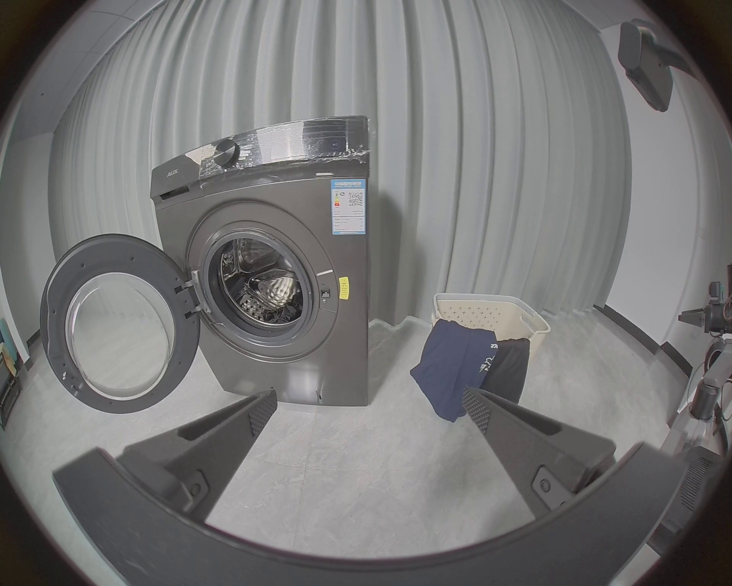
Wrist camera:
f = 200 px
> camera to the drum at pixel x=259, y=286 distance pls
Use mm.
Approx. 795 mm
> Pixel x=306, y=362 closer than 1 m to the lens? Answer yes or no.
Yes
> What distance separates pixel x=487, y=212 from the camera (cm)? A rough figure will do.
Approx. 87 cm
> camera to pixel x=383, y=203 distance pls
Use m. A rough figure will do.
Approx. 0.89 m
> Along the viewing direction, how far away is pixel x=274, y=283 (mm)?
Approx. 785 mm
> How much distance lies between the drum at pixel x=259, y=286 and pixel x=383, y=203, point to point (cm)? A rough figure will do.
Approx. 68 cm
